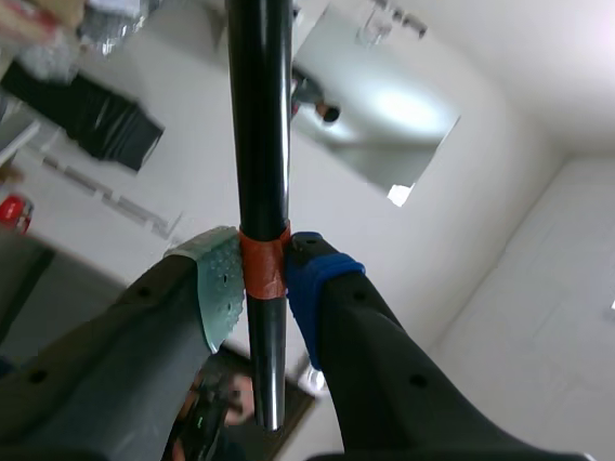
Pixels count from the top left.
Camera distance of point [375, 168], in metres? 2.297
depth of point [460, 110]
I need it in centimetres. 230.7
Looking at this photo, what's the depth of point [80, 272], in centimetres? 369.6
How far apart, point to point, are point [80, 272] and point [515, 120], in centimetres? 357.5
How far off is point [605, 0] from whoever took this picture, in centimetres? 139.7
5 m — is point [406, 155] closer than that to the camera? Yes.
